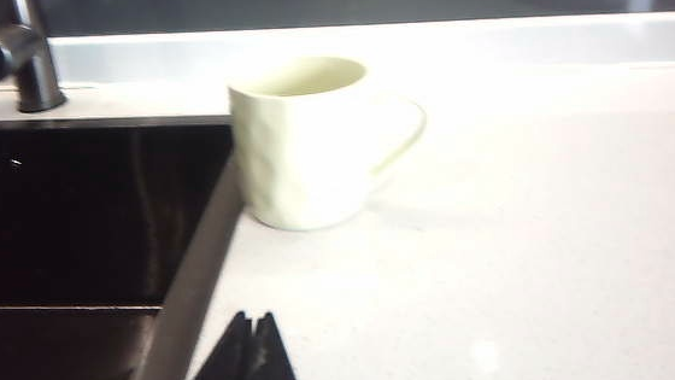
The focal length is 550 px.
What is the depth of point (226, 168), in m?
0.42
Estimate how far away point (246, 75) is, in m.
0.35
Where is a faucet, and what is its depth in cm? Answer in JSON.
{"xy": [16, 48], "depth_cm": 51.2}
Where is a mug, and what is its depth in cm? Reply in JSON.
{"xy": [310, 133], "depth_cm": 30.5}
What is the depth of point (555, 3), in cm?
59.3
